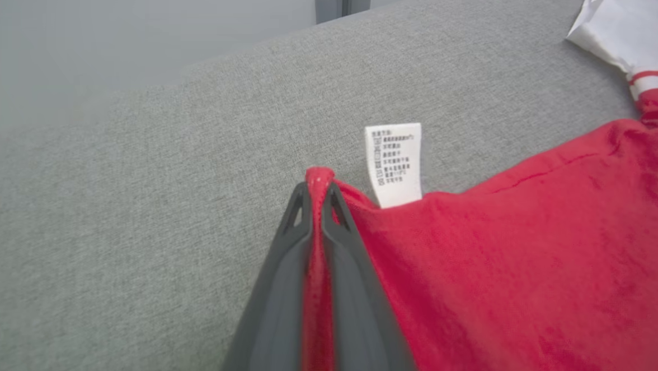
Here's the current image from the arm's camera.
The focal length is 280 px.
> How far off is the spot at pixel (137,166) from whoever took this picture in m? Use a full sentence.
In camera coordinates, the spot at pixel (137,166) has a depth of 0.160 metres.
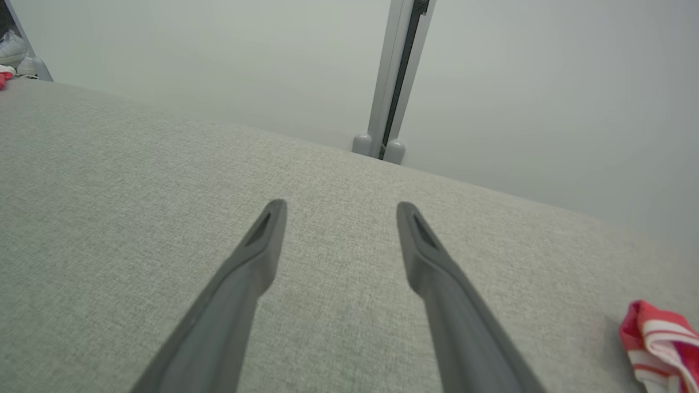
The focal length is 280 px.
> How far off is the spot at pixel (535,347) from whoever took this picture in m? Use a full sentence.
In camera coordinates, the spot at pixel (535,347) has a depth of 0.157 metres.
